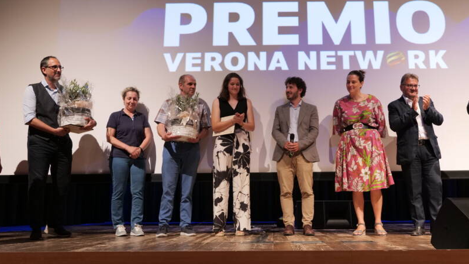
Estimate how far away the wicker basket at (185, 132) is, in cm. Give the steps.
Endpoints: (168, 131), (198, 133)
Physical size ≈ 31.1 cm
Size in the image = sqrt((198 - 168)^2 + (133 - 131)^2) = 30 px
Focal length ≈ 470 px
Distance = focal length * physical size / size in the image = 470 * 31.1 / 30 = 487.2 cm
